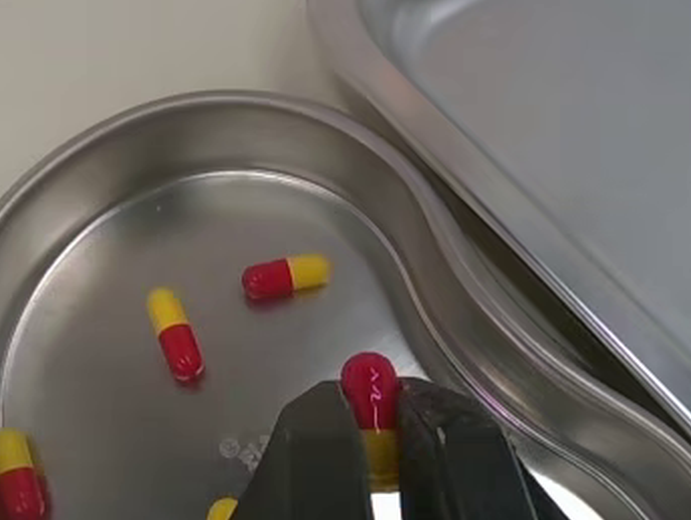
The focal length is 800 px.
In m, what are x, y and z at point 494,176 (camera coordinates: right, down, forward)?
(0.031, -0.017, 0.172)

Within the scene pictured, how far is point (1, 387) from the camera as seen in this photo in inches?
6.56

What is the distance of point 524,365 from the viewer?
155 mm

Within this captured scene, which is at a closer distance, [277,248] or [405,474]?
[405,474]

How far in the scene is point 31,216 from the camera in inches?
6.98

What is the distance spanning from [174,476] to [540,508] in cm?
10.5

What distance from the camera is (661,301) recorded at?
0.187m

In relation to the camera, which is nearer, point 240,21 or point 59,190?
point 59,190

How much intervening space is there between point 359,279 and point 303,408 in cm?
8.9

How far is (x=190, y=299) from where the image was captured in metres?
0.179

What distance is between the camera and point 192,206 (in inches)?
7.45

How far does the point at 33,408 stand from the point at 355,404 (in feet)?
0.313

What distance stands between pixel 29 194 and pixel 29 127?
0.039 metres

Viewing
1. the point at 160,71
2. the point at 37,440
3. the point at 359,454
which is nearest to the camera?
the point at 359,454

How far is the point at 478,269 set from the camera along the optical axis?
16.3 cm

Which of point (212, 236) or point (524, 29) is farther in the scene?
point (524, 29)

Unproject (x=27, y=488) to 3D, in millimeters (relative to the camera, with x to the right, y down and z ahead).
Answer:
(-63, 45, 149)

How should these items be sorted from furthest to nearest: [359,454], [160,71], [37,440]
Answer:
[160,71] > [37,440] > [359,454]

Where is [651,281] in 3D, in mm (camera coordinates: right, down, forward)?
(72, 5, 190)

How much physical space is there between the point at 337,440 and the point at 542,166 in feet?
0.469

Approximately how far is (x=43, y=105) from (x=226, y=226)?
64 mm

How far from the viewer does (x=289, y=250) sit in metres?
0.182

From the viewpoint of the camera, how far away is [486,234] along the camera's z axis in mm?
170
